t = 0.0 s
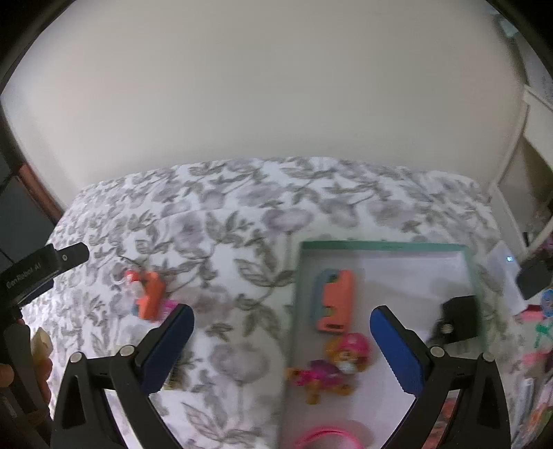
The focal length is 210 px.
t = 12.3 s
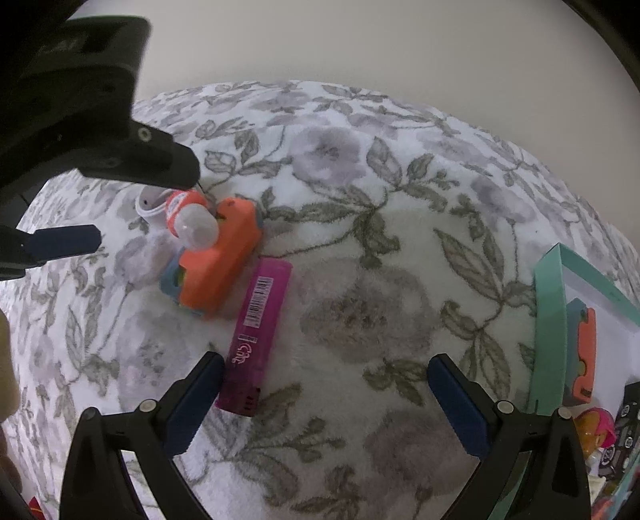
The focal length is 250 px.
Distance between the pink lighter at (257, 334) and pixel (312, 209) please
approximately 0.089 m
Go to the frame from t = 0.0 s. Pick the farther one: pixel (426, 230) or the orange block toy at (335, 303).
pixel (426, 230)
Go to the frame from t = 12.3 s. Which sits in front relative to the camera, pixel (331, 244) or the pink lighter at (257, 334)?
the pink lighter at (257, 334)
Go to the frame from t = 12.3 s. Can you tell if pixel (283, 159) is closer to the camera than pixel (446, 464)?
no
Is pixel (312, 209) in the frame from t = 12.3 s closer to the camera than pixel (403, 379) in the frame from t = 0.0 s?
no
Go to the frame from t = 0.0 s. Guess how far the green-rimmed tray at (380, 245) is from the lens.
approximately 0.235 m
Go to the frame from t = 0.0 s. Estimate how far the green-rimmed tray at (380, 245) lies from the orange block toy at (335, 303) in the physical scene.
approximately 0.091 m
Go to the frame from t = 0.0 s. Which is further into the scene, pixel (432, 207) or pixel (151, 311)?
pixel (432, 207)
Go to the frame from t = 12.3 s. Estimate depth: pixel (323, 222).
approximately 0.152 m
